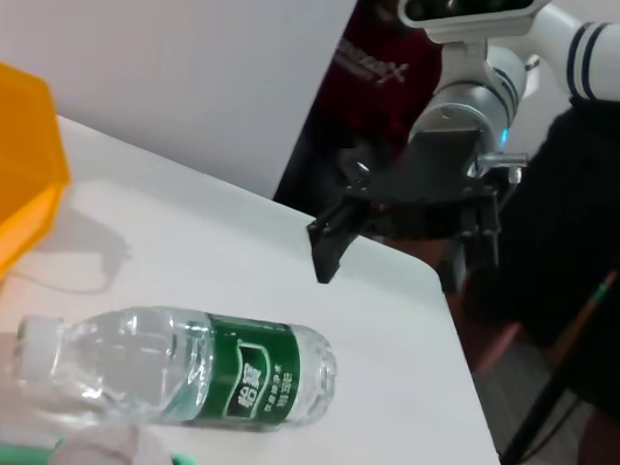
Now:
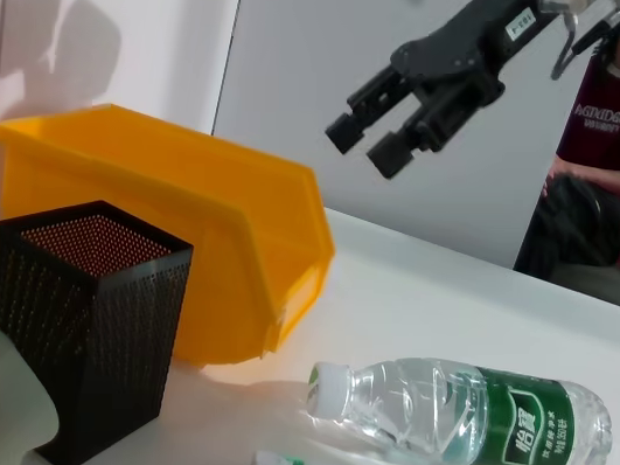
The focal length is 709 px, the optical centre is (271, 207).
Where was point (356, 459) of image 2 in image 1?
[68, 422]
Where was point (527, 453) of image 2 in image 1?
[249, 408]
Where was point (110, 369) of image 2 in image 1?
out of view
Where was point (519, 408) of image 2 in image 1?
[245, 363]
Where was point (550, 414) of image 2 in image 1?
[276, 368]
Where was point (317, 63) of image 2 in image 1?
out of view
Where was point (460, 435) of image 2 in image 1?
[186, 387]
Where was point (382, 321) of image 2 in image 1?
[122, 259]
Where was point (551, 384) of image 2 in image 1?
[282, 332]
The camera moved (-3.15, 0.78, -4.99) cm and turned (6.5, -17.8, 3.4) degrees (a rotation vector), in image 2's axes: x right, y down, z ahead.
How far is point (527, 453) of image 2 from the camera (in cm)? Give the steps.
Match in image 1: (249, 408)
Lens distortion: small
With the camera's turn undone = (249, 408) rotated by (-6.5, 17.8, -3.4) degrees = (494, 504)
Disparity in y = 504 − 453 = 51 px
Pixels from centre = 504 − 207 = 297 px
Depth = (focal length × move down − pixels from centre × move ahead) / disparity = (709 × 0.78 − 297 × (-4.99)) / 51 = (553.02 − (-1482.03)) / 51 = 2035.05 / 51 = 39.9 cm
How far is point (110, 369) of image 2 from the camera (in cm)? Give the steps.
Match in image 1: out of view, so can't triangulate
Estimated depth ≈ 35.2 cm
